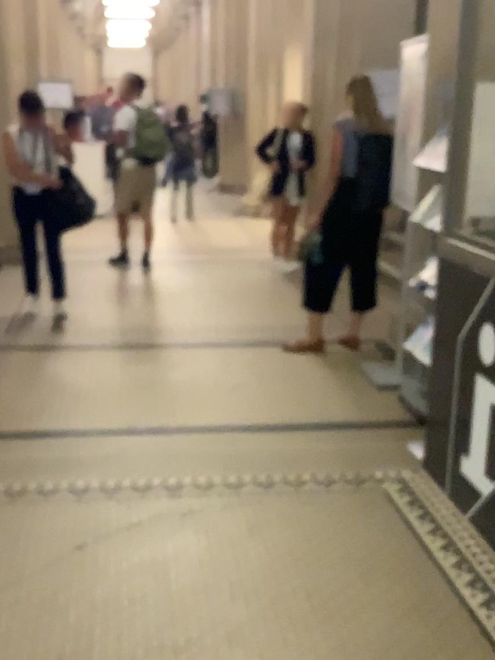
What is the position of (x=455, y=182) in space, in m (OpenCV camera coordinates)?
(1.00, -0.70, 4.54)

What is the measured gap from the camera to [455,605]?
2.86m

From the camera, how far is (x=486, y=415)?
3.34 m

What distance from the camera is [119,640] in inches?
103

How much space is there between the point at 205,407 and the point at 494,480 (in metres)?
1.84

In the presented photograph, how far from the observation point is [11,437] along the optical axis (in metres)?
4.27

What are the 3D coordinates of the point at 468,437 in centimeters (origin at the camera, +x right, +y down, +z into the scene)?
(83, 40, 352)

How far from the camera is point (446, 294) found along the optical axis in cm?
378

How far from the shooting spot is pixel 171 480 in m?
3.81

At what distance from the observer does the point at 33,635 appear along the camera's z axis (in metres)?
2.63

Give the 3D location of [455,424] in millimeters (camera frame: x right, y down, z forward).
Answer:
(831, 377, 3745)

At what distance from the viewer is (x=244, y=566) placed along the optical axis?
3.09 m

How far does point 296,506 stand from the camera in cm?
361
